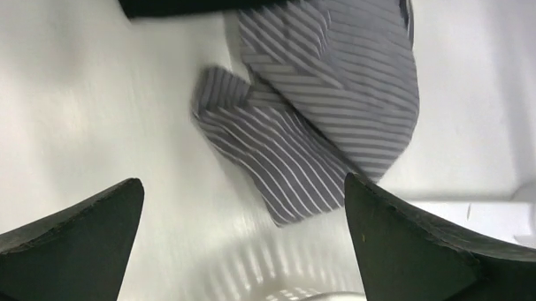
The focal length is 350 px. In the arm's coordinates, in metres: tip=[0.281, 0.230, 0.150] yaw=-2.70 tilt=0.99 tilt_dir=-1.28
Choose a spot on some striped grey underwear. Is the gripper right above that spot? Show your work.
Striped grey underwear: pixel (326, 109)
Where the gripper would land: (213, 180)
Error right in the picture ≈ 0.080 m
Error up in the picture ≈ 0.052 m
Picture right, in the arm's axes = (cos(yaw), sin(yaw)) = (cos(-2.70), sin(-2.70)) = (-0.904, -0.427)
Picture up, in the arm's axes = (-sin(yaw), cos(yaw)) = (0.427, -0.904)
Move = error right × picture right + error up × picture up = 0.080 × (-0.904, -0.427) + 0.052 × (0.427, -0.904) = (-0.050, -0.081) m
Goal = tip + move = (0.281, 0.230) + (-0.050, -0.081) = (0.231, 0.149) m
Length of the move = √((-0.050)² + (-0.081)²) = 0.095 m
Lined up (within 0.02 m)? 0.095 ≥ 0.02, so no
